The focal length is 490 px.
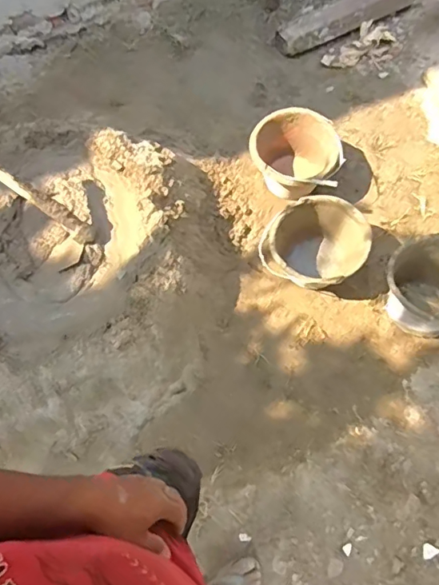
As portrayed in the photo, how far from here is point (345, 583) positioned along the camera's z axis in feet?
4.332

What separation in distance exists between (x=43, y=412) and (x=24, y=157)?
85.8cm

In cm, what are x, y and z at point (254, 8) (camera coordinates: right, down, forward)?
(15.3, -124.7, 220.2)

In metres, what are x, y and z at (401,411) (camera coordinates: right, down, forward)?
(0.557, 0.366, 1.498)

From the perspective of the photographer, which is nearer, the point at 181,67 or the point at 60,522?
the point at 60,522

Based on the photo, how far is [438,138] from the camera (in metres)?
1.914

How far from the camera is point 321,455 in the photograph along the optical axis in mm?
1443

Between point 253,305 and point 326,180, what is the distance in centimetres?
47.3

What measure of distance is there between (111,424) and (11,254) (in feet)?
2.088

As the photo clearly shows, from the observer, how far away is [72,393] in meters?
1.387

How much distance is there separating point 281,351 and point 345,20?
1426 mm

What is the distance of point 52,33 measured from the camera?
6.656ft

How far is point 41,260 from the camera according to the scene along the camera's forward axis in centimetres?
157.9

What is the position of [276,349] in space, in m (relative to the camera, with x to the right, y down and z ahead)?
(0.181, 0.184, 1.566)

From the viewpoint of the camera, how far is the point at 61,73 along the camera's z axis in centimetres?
199.0

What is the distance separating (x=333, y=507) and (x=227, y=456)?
333 millimetres

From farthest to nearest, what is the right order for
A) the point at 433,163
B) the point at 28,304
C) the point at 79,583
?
the point at 433,163 > the point at 28,304 > the point at 79,583

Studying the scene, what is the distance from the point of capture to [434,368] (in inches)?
61.47

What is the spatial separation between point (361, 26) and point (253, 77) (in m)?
0.500

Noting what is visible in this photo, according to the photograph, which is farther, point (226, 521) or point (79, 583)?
point (226, 521)

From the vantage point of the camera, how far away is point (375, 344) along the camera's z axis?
62.28 inches

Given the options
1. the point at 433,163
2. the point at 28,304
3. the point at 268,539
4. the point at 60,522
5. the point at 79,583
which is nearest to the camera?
the point at 79,583
